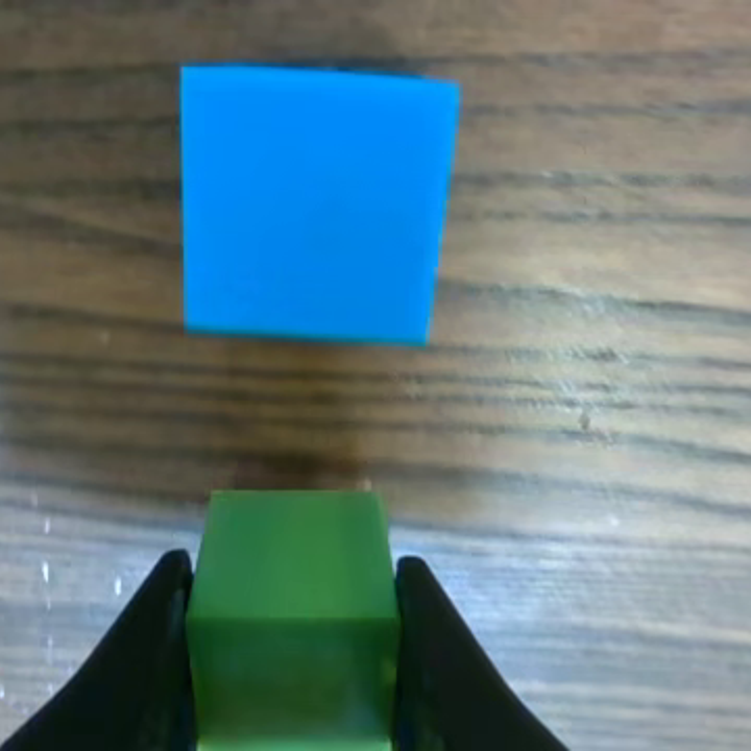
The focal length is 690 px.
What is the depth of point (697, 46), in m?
0.083
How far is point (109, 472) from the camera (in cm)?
11.2
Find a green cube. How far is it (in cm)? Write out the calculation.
Position in the image: (293, 606)
Endpoints: (186, 620), (397, 620)
Size in the image = 397 − 186 = 211 px
Physical size ≈ 2.4 cm
Depth = focal length × physical size / size in the image = 690 × 2.4 / 211 = 7.8 cm
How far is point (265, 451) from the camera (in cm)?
10.9
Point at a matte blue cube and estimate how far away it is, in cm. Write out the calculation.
Position in the image: (316, 147)
Endpoints: (304, 336), (321, 72)
Size in the image = √((321 − 304)² + (336 − 72)²) = 265 px
Physical size ≈ 2.6 cm
Depth = focal length × physical size / size in the image = 690 × 2.6 / 265 = 6.8 cm
